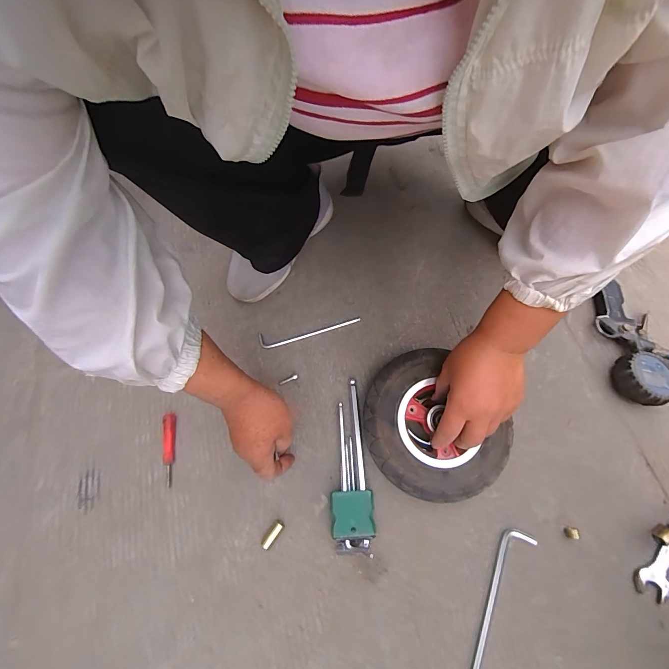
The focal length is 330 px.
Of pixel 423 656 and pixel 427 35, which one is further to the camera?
pixel 423 656

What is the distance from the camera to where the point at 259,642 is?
383 millimetres

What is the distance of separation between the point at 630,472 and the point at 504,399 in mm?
251

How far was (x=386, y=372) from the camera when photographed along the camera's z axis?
1.383 ft

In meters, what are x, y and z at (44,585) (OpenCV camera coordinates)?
(-0.344, 0.298, 0.415)

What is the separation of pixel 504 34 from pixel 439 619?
0.517 metres

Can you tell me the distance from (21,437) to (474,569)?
621 mm

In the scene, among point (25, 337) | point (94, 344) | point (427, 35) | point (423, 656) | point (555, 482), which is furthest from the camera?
point (25, 337)

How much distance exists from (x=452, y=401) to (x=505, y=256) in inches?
6.08

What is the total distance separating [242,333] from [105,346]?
0.267 metres

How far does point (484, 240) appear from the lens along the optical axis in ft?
1.787

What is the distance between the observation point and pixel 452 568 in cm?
39.4

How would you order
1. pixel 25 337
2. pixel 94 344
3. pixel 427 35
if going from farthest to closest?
1. pixel 25 337
2. pixel 94 344
3. pixel 427 35

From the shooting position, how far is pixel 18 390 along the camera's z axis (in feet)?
1.688

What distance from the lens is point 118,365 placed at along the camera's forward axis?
0.258 metres

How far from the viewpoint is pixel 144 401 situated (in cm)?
49.4

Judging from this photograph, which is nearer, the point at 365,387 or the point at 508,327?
the point at 508,327

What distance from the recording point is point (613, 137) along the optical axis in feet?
0.724

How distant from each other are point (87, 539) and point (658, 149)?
67.1 cm

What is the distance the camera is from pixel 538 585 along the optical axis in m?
0.387

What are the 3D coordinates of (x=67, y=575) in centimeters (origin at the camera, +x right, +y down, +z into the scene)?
(-32.1, 29.0, 41.9)

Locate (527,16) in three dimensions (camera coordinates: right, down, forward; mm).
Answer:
(88, -145, 145)

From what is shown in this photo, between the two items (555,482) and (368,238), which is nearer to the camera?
(555,482)
